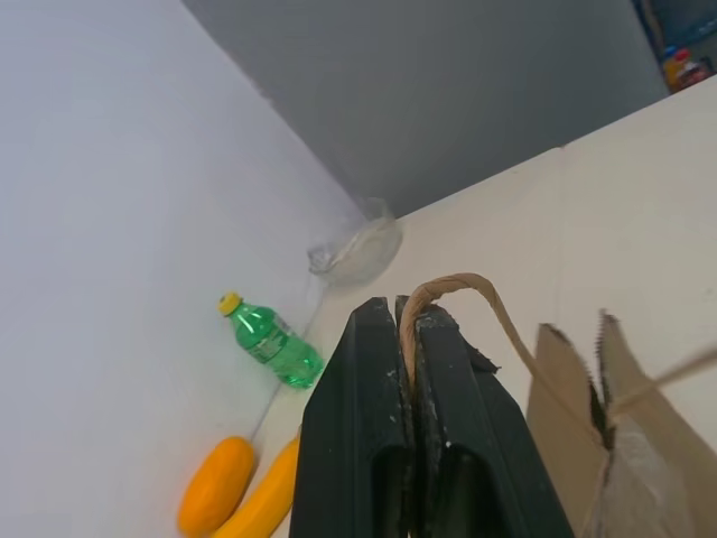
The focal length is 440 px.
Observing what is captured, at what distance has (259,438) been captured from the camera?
0.582 m

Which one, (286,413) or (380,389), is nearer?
(380,389)

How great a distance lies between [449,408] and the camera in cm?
6.3

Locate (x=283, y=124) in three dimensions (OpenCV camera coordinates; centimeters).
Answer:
(-13.8, -27.1, 81.1)

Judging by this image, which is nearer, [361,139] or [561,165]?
[561,165]

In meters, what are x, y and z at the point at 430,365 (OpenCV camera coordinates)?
(0.011, 0.015, 0.070)

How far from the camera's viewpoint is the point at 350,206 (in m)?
0.878

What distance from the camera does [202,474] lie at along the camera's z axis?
49.7 centimetres

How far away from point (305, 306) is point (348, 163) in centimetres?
29.6

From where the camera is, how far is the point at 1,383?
418mm

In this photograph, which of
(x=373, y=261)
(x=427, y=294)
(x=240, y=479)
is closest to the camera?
(x=427, y=294)

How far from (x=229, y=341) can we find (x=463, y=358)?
1.896ft

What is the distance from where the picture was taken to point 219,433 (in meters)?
0.560

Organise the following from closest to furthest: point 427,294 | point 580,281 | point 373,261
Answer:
1. point 427,294
2. point 580,281
3. point 373,261

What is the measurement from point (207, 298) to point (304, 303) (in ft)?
0.567

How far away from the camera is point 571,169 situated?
0.535m

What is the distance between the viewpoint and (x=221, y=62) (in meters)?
0.742

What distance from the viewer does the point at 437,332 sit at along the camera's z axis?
0.078m

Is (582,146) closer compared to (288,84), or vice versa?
(582,146)

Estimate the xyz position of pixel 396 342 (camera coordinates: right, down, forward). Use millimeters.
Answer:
(6, 12, 75)

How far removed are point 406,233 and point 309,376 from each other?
0.285 metres

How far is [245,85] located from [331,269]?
0.370 meters

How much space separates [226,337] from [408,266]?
10.86 inches
